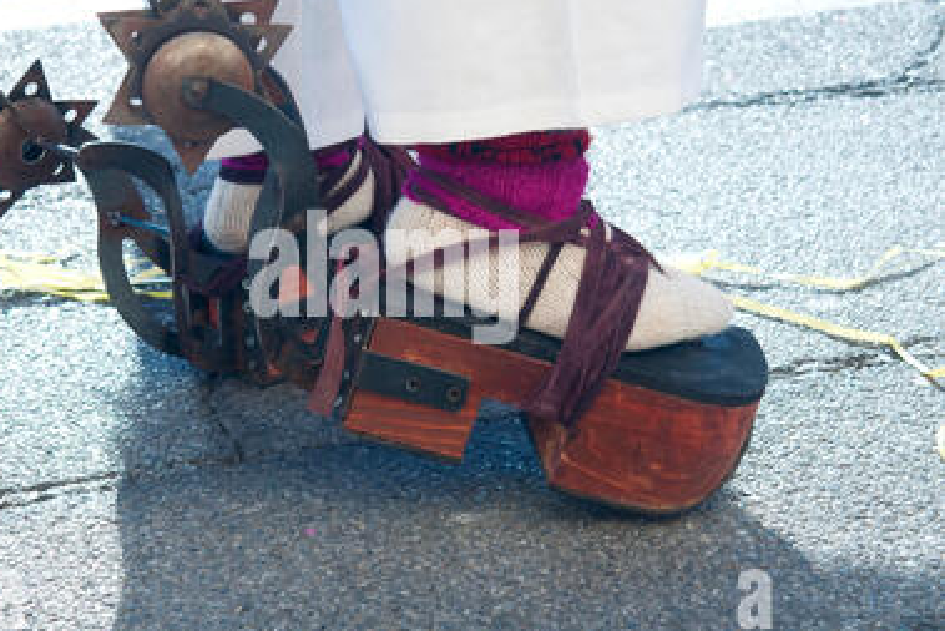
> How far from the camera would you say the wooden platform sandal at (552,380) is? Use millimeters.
1530 mm, roughly.
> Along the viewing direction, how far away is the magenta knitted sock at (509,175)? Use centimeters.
I'd estimate 154.2 cm.
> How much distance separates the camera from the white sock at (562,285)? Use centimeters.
It's 153.7 cm away.
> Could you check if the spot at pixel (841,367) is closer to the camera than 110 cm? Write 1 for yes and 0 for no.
0
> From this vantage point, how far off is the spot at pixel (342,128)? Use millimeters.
It's roughly 1750 mm from the lens.
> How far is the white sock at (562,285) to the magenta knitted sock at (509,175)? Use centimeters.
Around 8.1 cm.
